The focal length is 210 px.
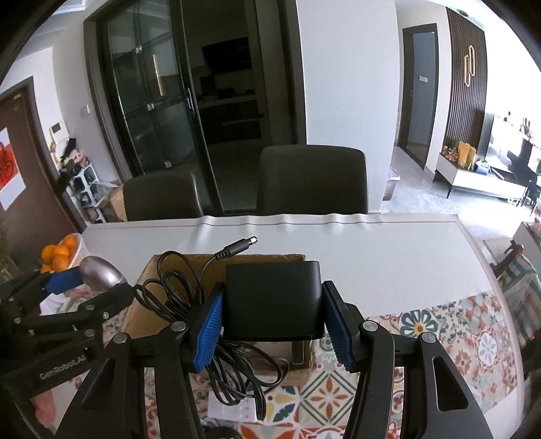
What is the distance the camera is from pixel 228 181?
7.283ft

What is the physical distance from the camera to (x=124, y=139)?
1291 mm

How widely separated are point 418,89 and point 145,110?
11.720ft

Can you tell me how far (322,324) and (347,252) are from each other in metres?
0.38

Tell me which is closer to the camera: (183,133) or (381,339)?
(381,339)

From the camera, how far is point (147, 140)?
1346 mm

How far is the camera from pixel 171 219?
610 mm

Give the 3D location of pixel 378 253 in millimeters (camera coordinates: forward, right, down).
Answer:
(436, 241, 49)

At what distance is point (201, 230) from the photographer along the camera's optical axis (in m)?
0.55

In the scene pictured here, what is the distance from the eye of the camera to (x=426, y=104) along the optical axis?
201.6 cm

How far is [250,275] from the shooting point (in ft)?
0.34

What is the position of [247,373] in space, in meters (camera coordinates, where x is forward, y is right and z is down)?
(0.098, -0.015, 0.080)

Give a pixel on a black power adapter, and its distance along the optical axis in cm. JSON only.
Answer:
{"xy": [274, 298], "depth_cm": 10.0}

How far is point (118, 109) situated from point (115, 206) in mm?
852

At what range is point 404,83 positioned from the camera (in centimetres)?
212.2

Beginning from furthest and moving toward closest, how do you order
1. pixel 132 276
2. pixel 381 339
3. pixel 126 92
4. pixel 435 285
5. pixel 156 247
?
1. pixel 126 92
2. pixel 156 247
3. pixel 132 276
4. pixel 435 285
5. pixel 381 339

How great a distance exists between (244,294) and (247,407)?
0.26 m

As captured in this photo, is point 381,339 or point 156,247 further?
point 156,247
